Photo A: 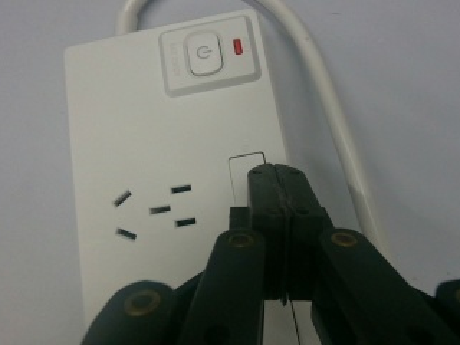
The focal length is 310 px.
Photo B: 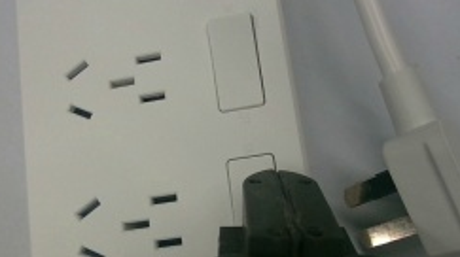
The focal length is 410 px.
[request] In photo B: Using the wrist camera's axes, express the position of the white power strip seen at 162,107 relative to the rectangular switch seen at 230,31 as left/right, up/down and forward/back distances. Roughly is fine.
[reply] 21 mm left; 23 mm down; 0 mm forward.
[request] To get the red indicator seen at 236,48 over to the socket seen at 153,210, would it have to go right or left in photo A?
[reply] Left.
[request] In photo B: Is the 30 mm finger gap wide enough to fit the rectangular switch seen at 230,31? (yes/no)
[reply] Yes.
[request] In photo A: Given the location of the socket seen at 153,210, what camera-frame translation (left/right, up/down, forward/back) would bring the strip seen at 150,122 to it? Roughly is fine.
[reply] 3 mm right; 34 mm down; 5 mm back.
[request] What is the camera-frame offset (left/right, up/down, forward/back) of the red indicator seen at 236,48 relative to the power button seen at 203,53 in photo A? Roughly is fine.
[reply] 13 mm right; 2 mm up; 0 mm back.
